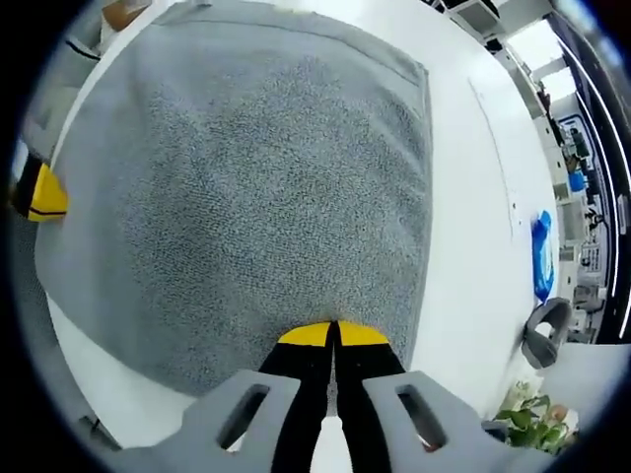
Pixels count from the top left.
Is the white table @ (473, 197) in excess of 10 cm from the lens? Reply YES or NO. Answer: YES
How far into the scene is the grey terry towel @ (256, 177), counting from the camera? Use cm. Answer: 11.4 cm
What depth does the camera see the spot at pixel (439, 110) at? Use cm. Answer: 17.7 cm
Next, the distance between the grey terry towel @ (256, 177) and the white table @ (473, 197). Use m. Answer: 0.205 m
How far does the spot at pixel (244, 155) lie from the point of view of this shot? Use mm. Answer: 113 mm
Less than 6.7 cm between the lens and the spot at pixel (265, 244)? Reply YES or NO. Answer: NO
